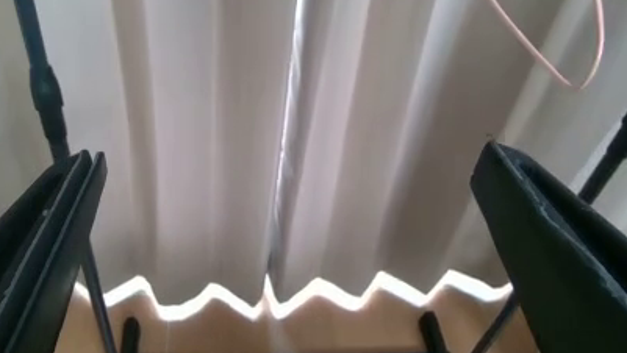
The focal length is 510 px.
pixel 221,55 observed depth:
84.6 centimetres
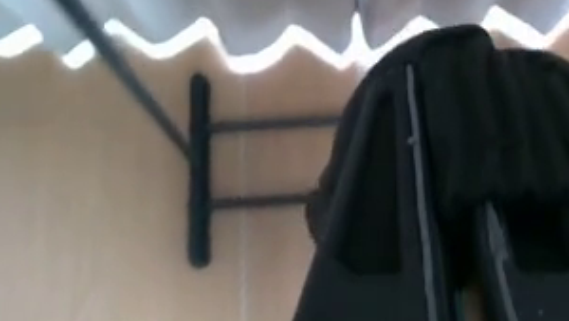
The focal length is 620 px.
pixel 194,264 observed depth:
128.7 centimetres
